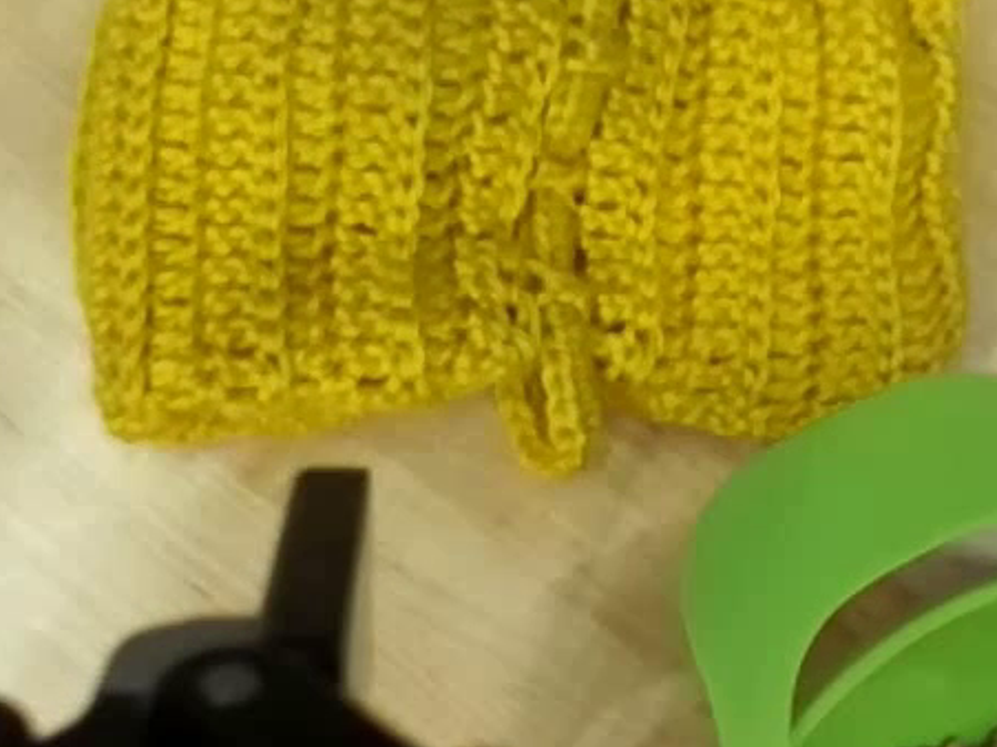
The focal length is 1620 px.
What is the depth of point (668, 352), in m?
0.358
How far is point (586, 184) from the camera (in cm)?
36.4
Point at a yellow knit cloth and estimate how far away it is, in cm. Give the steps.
Position in the image: (513, 129)
Edges: (98, 36), (953, 99)
Span in the image = √((953 − 98)² + (99 − 36)²) = 857 px
True span ≈ 18.9 cm
Distance from the camera = focal length × true span / span in the image = 1620 × 18.9 / 857 = 35.7 cm
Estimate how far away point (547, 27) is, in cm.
34.3
